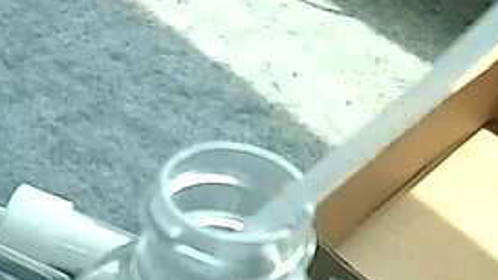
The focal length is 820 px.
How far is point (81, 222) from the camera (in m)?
0.25
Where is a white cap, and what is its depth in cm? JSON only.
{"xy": [43, 226], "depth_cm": 24.3}
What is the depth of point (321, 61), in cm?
35.9
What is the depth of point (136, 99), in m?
0.32
